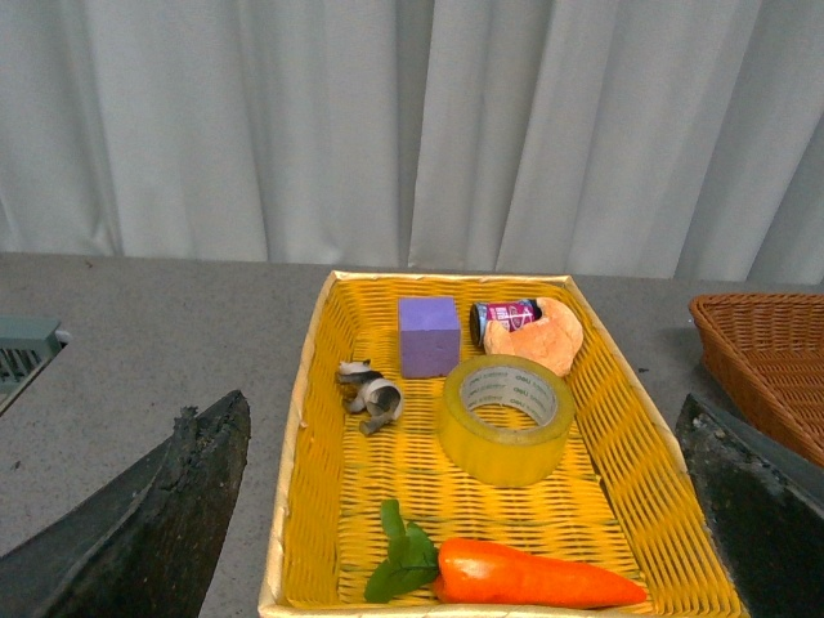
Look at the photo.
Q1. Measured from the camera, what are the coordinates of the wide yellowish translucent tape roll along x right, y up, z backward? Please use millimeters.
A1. (73, -109, -398)

